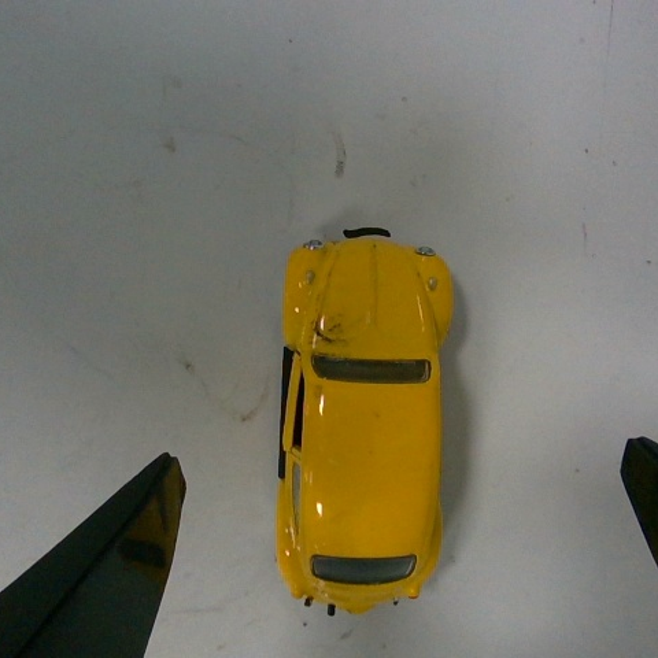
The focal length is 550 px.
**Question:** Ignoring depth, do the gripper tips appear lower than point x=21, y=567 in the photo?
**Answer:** no

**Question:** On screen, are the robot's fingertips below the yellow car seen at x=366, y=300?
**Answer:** yes

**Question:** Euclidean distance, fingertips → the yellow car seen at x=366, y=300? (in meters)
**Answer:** 0.050 m

